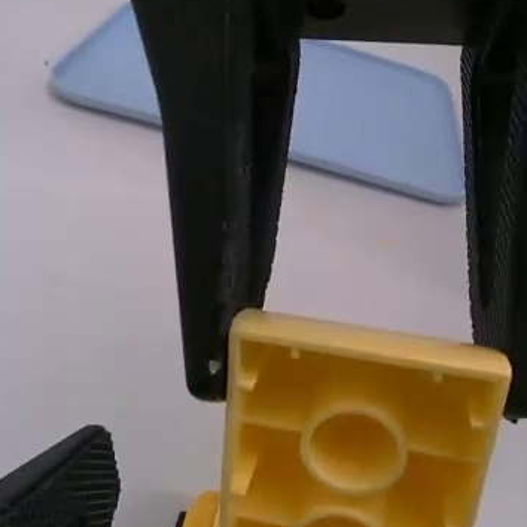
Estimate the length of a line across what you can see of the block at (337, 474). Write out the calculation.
Actual span ~ 3.2 cm
Edges: (225, 447), (476, 508)
Span in pixels = sqrt((476 - 225)**2 + (508 - 447)**2) = 258 px
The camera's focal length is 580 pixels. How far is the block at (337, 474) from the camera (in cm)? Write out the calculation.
Distance = focal length * actual span / span in pixels = 580 * 3.2 / 258 = 7.2 cm
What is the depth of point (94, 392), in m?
0.295
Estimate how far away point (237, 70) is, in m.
0.066
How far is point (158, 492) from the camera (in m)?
0.267
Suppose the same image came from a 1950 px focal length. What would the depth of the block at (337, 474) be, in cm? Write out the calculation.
Distance = focal length * actual span / span in pixels = 1950 * 3.2 / 258 = 24.2 cm
